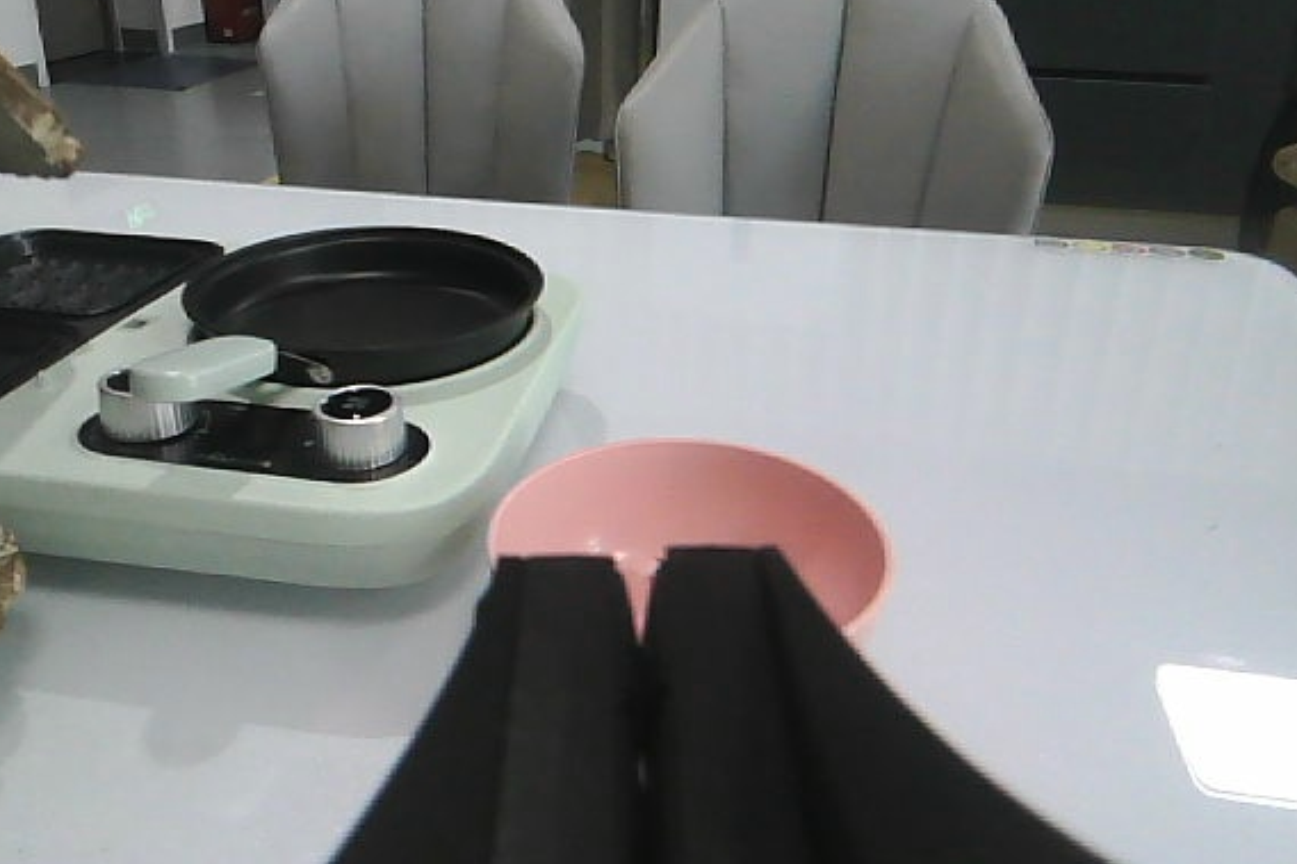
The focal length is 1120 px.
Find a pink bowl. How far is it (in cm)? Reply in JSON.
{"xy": [637, 498], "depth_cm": 42.4}
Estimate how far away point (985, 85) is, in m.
1.212
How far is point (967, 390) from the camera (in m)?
0.619
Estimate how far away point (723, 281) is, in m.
0.772
